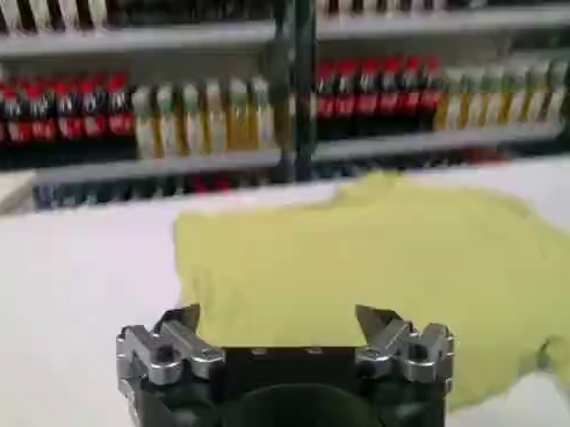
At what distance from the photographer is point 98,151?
1102mm

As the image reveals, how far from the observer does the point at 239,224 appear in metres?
0.570

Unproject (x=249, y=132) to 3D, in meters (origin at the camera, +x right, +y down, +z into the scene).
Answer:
(-0.113, -0.248, 1.178)

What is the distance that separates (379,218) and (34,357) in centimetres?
46.4

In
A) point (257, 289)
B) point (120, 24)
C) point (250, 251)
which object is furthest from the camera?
point (120, 24)

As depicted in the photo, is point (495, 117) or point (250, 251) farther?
point (495, 117)

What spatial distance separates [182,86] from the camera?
3.857 feet

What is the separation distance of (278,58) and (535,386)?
3.292 feet

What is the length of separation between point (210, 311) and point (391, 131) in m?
1.049

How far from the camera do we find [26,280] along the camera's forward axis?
1.452 feet

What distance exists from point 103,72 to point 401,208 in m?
1.090

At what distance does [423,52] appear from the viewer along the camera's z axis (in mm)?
1504

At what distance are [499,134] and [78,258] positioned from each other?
1.324 metres

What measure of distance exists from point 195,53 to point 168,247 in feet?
3.394

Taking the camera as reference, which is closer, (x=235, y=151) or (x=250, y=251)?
(x=250, y=251)

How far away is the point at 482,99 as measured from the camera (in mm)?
1289

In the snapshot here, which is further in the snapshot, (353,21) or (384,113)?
(384,113)

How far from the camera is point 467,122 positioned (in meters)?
1.311

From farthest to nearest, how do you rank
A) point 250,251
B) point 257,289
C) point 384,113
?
point 384,113
point 250,251
point 257,289

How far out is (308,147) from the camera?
1118 mm

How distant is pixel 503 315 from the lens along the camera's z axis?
0.383 m

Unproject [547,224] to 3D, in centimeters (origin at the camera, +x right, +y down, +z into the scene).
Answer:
(36.7, 1.6, 56.2)

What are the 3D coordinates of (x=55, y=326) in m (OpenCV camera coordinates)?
(-0.232, 0.114, 0.367)
